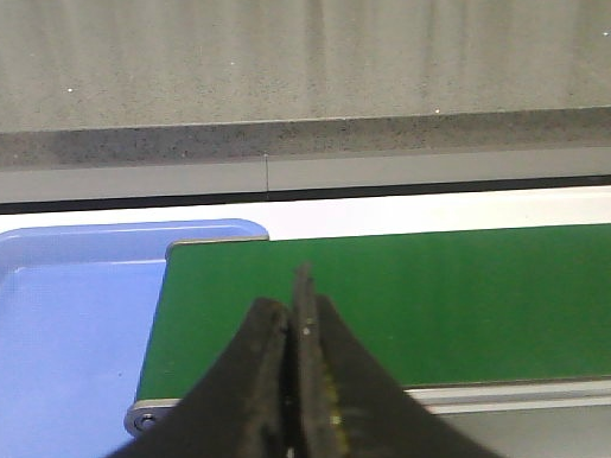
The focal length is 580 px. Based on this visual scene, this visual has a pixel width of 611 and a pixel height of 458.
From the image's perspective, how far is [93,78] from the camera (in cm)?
68.3

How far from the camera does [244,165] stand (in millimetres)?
608

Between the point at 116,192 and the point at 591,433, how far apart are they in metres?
0.477

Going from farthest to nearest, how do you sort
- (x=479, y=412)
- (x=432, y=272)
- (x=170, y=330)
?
(x=432, y=272) > (x=170, y=330) > (x=479, y=412)

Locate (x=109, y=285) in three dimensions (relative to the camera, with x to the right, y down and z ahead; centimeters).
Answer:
(-17.1, 4.9, 50.8)

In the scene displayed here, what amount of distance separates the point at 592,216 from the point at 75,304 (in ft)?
1.614

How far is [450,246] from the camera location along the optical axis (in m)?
0.440

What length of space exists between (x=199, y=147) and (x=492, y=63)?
0.371 metres

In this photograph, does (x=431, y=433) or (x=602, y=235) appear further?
(x=602, y=235)

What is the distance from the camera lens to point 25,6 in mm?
991

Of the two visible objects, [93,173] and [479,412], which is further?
[93,173]

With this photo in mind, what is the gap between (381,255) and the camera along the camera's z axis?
0.432 m

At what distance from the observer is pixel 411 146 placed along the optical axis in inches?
23.76

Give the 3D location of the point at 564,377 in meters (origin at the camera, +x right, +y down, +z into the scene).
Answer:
(0.145, 0.083, 0.338)

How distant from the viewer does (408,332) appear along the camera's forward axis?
36.7 cm

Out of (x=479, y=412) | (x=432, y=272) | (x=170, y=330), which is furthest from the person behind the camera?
(x=432, y=272)

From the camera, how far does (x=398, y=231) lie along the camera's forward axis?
1.890ft

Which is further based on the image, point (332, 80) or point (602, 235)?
point (332, 80)

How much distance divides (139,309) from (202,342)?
14.1 cm

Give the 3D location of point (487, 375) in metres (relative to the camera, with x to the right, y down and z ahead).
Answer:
(0.103, 0.083, 0.339)

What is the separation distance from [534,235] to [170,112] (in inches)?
14.58

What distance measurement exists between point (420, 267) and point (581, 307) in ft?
0.341

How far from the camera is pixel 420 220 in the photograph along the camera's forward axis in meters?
0.592
